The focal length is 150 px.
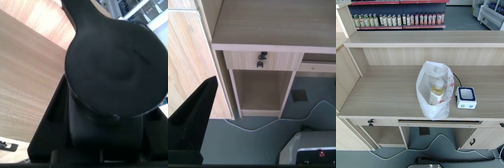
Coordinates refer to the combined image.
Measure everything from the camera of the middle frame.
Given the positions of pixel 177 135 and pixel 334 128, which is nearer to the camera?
pixel 177 135

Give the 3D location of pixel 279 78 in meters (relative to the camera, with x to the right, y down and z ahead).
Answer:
(0.193, -0.036, 1.039)

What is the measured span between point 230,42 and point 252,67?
0.463ft

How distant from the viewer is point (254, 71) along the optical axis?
3.833ft

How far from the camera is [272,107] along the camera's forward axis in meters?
1.005

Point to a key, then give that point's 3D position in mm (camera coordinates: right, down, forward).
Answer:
[261,58], at (33, -92, 540)

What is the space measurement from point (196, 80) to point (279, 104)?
0.576 m

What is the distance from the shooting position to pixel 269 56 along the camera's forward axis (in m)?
0.548

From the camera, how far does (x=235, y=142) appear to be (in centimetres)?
100.9

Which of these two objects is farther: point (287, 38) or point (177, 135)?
point (287, 38)

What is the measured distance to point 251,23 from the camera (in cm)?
56.3

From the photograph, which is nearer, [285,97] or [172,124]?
[172,124]

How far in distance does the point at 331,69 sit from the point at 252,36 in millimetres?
356

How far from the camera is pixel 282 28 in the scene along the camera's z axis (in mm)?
552

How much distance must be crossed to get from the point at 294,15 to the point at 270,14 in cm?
9.5

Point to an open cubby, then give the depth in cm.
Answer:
[261,93], 107.0 cm

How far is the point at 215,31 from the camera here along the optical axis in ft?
1.757

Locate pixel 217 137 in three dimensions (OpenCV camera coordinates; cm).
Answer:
(-23.7, 36.6, 103.2)

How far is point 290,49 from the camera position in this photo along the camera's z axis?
0.508m
